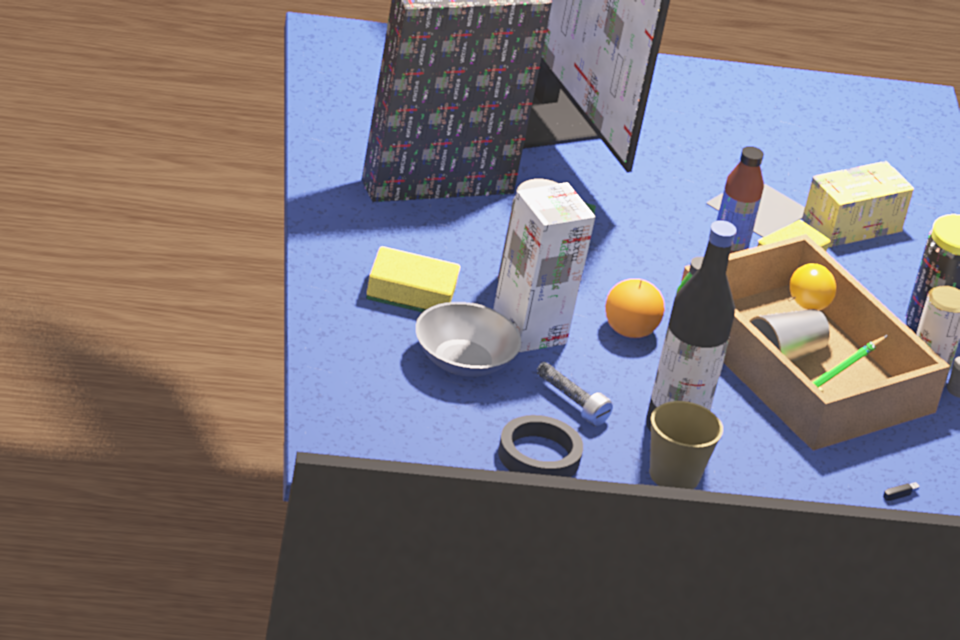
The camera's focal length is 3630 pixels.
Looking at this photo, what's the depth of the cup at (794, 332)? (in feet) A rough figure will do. 15ft.
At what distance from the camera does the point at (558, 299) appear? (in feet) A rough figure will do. 15ft.
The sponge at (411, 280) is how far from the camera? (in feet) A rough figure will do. 15ft.
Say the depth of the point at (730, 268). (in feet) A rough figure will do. 15ft.
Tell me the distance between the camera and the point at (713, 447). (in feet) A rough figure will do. 14ft.
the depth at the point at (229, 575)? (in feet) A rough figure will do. 18ft.
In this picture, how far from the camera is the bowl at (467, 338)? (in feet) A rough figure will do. 15ft.
